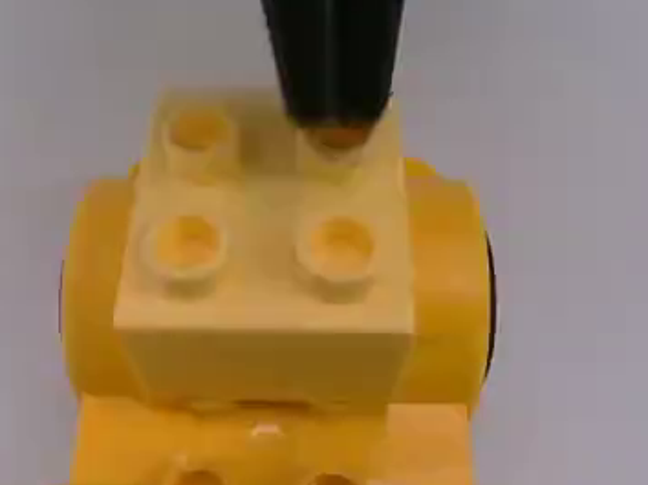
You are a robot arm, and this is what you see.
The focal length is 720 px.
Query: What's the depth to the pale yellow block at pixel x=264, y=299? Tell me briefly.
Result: Measured from the camera, the pale yellow block at pixel x=264, y=299 is 8.0 cm away.
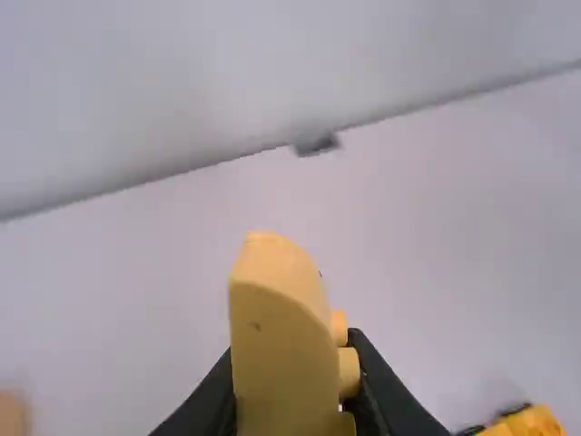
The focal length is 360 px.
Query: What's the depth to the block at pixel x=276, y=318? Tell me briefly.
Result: Measured from the camera, the block at pixel x=276, y=318 is 6.3 cm away.
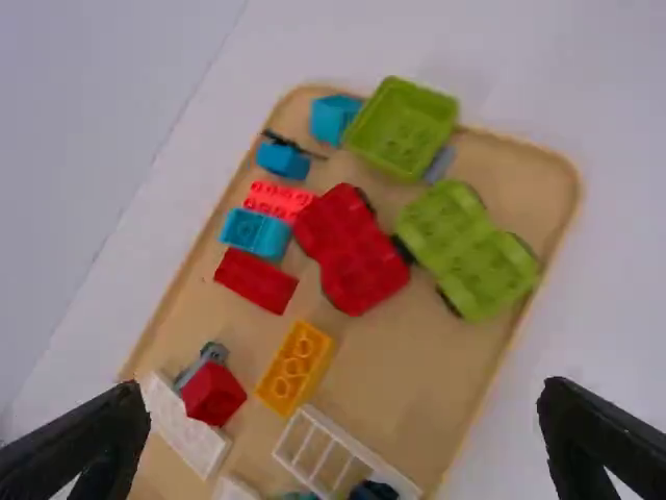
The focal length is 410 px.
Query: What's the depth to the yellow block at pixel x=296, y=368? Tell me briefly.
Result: Measured from the camera, the yellow block at pixel x=296, y=368 is 29.6 cm away.
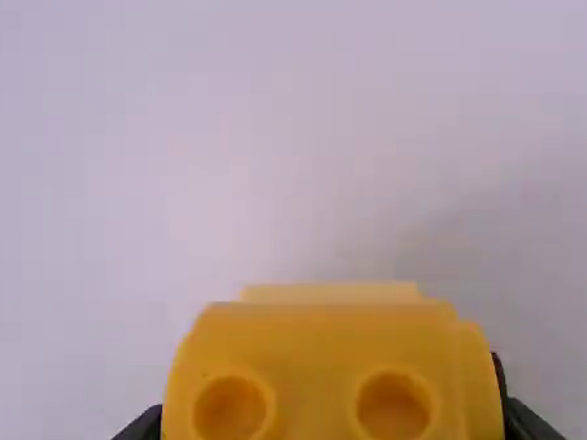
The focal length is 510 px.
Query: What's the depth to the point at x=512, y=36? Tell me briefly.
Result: Measured from the camera, the point at x=512, y=36 is 15.7 cm away.
